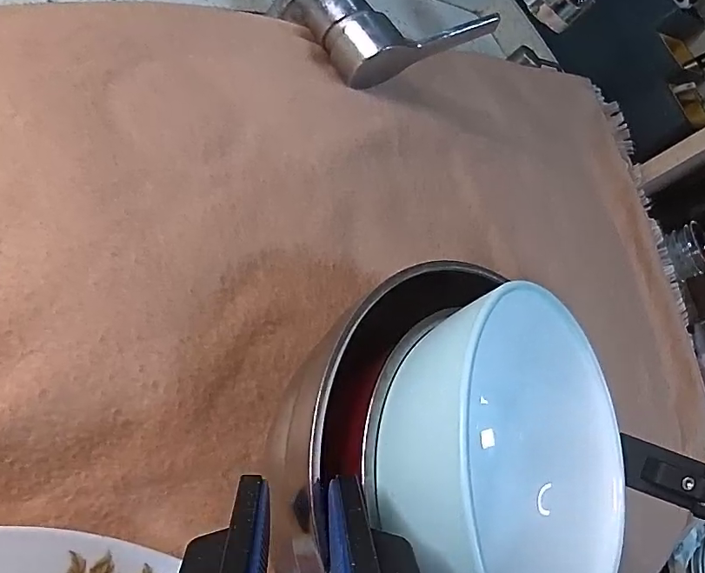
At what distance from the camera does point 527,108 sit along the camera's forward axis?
42.6 cm

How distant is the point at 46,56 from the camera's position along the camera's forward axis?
193 mm

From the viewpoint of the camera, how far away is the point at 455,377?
0.359 feet

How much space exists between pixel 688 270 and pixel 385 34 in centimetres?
41.9

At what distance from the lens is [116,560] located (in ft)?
0.385

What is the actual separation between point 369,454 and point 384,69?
23.4 centimetres

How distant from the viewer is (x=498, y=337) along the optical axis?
0.132 meters

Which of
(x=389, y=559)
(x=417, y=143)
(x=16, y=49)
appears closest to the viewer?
(x=389, y=559)

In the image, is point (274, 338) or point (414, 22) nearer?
point (274, 338)

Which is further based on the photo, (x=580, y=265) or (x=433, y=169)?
(x=580, y=265)

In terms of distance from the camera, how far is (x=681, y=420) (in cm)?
42.6

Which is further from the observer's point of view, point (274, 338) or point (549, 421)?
point (274, 338)

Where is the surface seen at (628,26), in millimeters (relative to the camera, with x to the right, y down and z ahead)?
(311, -296, 488)

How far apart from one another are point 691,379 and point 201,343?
0.477 meters

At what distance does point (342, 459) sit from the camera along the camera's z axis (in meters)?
0.124

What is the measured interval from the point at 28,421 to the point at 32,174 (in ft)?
0.303

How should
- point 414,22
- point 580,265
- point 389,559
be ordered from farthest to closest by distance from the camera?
1. point 414,22
2. point 580,265
3. point 389,559

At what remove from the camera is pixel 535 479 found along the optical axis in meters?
0.149

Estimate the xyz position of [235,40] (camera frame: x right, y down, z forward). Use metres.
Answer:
(-0.059, -0.133, 0.260)

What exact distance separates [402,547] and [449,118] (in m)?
0.306

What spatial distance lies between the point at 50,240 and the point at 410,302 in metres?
0.124

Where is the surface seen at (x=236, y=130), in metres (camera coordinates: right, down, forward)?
(-0.052, -0.073, 0.235)

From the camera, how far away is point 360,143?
0.279 meters
